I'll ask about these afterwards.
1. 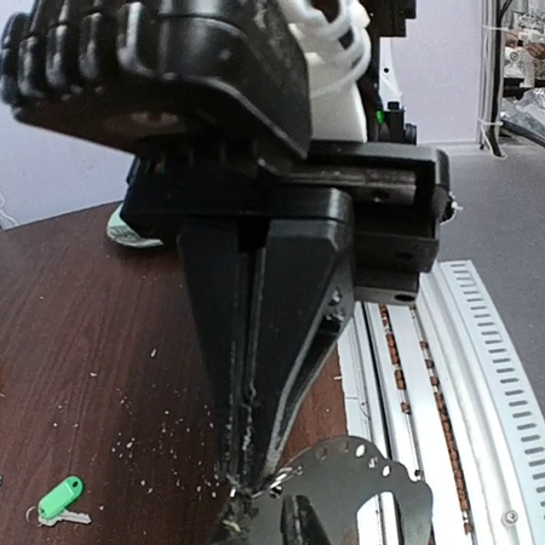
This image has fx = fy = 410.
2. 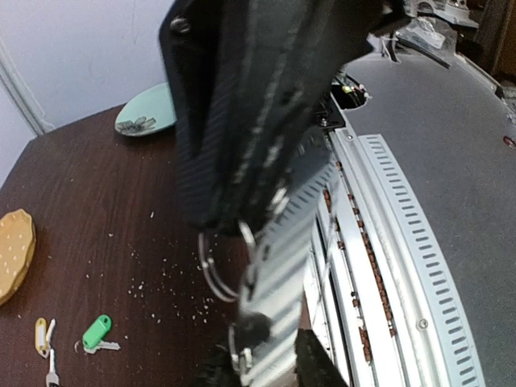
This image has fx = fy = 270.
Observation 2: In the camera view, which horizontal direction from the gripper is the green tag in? left
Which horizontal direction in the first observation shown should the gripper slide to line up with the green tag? left
